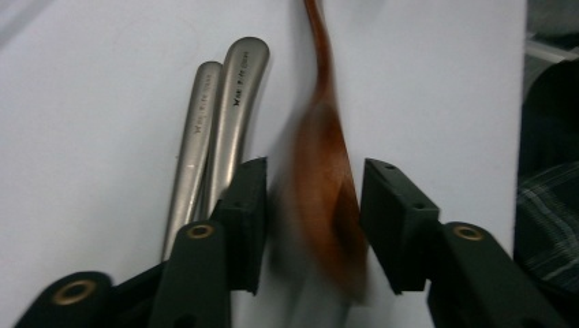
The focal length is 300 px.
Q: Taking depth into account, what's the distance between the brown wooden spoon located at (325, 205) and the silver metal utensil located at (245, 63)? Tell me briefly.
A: I'd say 2.8 inches.
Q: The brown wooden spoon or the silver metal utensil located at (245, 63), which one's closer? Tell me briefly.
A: The brown wooden spoon, I think.
